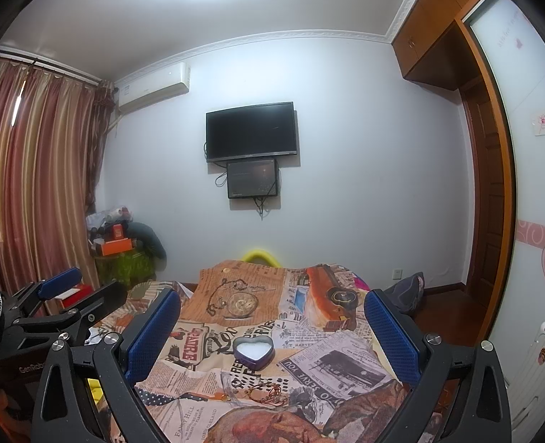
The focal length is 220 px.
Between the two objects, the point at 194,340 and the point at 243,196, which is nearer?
the point at 194,340

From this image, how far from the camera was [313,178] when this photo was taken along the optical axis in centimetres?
167.1

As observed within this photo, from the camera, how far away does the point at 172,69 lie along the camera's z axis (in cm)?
156.1

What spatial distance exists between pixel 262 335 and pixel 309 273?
0.574m

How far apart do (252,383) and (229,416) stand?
0.121 meters

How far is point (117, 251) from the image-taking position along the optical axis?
56.67 inches

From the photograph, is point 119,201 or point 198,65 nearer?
point 198,65

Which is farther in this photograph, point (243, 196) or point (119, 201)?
point (119, 201)

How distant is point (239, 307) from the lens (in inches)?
32.84

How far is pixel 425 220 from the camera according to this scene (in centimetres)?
158.7

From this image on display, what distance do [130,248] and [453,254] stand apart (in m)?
2.886

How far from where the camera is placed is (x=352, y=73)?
1521 mm

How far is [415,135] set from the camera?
4.972ft

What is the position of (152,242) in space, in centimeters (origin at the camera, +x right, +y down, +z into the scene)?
(-104.6, 17.4, 172.9)

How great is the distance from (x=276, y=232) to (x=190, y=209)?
2.514 feet

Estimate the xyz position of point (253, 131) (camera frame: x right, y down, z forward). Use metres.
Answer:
(-0.146, -0.693, 1.612)

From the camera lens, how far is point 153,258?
187.3 cm

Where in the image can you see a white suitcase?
(539, 354)
